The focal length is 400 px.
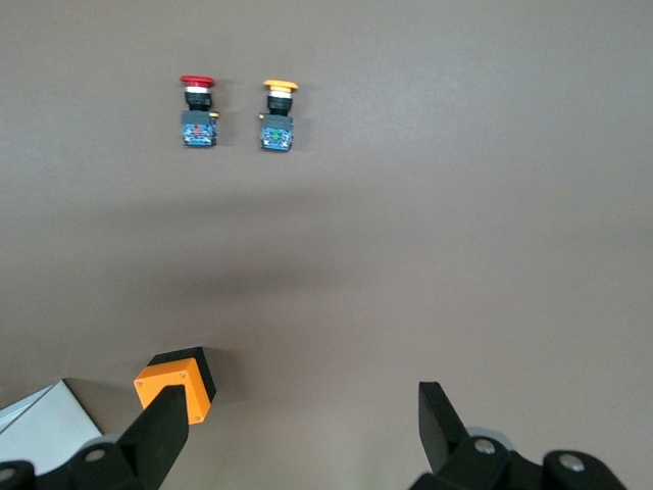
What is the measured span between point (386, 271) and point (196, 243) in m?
0.253

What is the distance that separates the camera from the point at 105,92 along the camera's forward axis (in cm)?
47.0

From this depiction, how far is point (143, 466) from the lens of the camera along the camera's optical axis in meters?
0.115

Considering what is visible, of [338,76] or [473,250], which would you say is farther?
[473,250]

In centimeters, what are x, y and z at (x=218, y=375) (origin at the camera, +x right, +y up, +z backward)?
(-15.8, -18.5, -56.7)

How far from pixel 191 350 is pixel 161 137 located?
28.7 centimetres

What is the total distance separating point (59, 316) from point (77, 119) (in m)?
0.268

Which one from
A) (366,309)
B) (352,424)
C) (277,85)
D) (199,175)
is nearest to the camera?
(277,85)

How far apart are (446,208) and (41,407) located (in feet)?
1.918

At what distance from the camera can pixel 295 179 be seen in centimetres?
49.8

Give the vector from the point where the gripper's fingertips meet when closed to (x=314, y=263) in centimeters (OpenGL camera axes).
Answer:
(-0.8, 3.7, -36.2)

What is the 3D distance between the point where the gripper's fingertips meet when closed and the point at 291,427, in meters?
0.479

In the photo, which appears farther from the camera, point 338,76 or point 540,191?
point 540,191

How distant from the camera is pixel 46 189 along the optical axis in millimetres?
499

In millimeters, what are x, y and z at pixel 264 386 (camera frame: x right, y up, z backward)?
(-93, -203, -572)

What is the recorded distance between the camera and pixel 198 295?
0.536 meters

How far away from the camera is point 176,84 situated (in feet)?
1.538

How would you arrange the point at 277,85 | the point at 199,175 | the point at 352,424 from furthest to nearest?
the point at 352,424 > the point at 199,175 > the point at 277,85

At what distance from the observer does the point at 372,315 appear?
54.5 centimetres

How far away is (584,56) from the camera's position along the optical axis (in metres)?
0.464

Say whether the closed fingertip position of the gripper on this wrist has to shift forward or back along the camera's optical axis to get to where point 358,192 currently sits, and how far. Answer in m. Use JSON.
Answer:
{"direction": "forward", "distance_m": 0.339}

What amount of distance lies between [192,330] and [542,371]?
19.87 inches

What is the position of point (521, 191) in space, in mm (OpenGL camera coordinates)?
(247, 71, -504)

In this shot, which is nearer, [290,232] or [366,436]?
[290,232]

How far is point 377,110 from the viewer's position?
1.569 ft

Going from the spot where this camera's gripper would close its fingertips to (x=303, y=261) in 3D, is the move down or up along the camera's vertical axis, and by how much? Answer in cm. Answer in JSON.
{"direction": "up", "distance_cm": 4.0}

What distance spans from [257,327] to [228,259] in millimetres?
103
